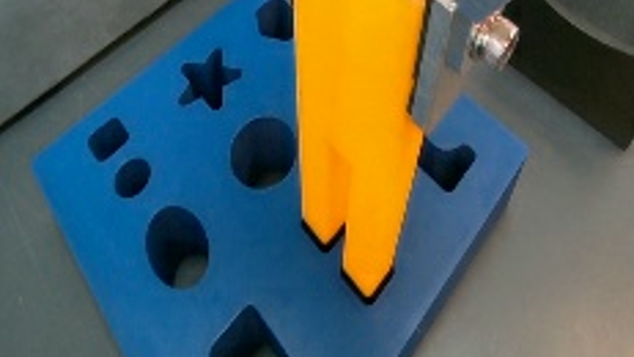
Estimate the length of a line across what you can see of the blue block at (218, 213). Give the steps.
Physical span ≈ 23.8 cm
Edge pixels: (81, 123), (413, 342)
Apparent span = √((413 − 81)² + (342 − 123)²) = 398 px
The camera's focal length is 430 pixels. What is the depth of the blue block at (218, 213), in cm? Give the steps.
Distance = focal length × physical span ÷ apparent span = 430 × 23.8 ÷ 398 = 25.7 cm
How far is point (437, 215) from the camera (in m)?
0.25
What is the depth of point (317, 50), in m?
0.15
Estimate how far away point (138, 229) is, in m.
0.25
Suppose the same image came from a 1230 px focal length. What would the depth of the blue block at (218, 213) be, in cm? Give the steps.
Distance = focal length × physical span ÷ apparent span = 1230 × 23.8 ÷ 398 = 73.6 cm
